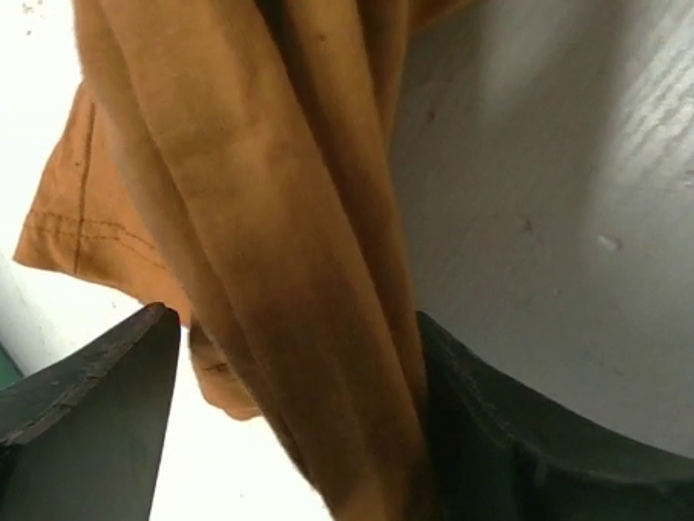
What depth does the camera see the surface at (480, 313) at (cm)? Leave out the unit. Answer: 14.4
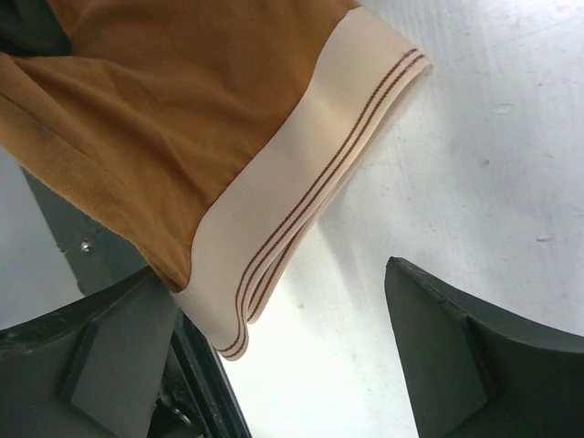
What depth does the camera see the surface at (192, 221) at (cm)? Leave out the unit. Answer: 14.5
